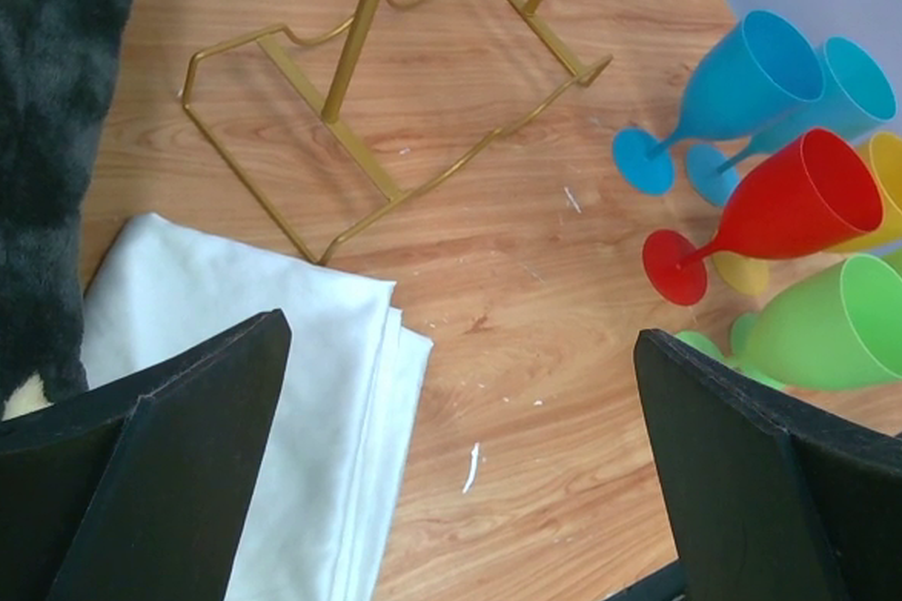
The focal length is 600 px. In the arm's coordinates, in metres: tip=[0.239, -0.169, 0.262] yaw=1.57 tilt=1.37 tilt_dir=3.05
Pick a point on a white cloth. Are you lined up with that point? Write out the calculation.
White cloth: at (171, 286)
Spot straight below the gripper: (297, 464)
Offset right in the image ≈ -0.087 m
Offset up in the image ≈ 0.094 m
Image right, in the arm's axes = (cos(yaw), sin(yaw)) = (cos(1.57), sin(1.57)) = (0.001, 1.000)
Image up, in the arm's axes = (-sin(yaw), cos(yaw)) = (-1.000, 0.001)
Move = offset right × image right + offset up × image up = -0.087 × (0.001, 1.000) + 0.094 × (-1.000, 0.001) = (-0.094, -0.087) m
New position = tip + move = (0.239, -0.169) + (-0.094, -0.087) = (0.145, -0.256) m
Distance to move = √((-0.094)² + (-0.087)²) = 0.128 m
Lined up (within 0.02 m)? 0.128 ≥ 0.02, so no
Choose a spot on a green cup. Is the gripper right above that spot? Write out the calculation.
Green cup: at (847, 328)
Spot straight below the gripper: (297, 464)
Offset right in the image ≈ 0.290 m
Offset up in the image ≈ 0.083 m
Image right, in the arm's axes = (cos(yaw), sin(yaw)) = (cos(1.57), sin(1.57)) = (0.001, 1.000)
Image up, in the arm's axes = (-sin(yaw), cos(yaw)) = (-1.000, 0.001)
Move = offset right × image right + offset up × image up = 0.290 × (0.001, 1.000) + 0.083 × (-1.000, 0.001) = (-0.083, 0.290) m
New position = tip + move = (0.239, -0.169) + (-0.083, 0.290) = (0.156, 0.121) m
Distance to move = √((-0.083)² + 0.290²) = 0.302 m
Lined up (within 0.02 m)? 0.302 ≥ 0.02, so no
